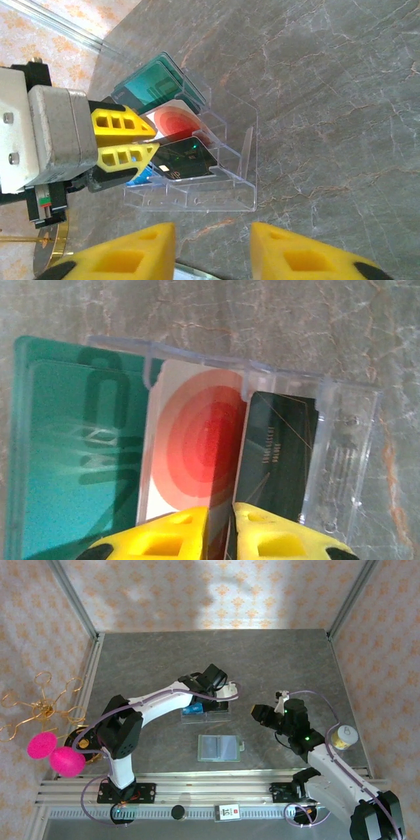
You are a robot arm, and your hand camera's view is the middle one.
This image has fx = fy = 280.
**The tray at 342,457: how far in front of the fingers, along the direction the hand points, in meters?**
~0.060 m

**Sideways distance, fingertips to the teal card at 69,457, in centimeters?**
Left by 4.3 cm

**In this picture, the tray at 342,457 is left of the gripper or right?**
Right

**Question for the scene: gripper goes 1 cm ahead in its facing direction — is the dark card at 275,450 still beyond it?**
Yes

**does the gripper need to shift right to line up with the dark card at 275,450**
Yes

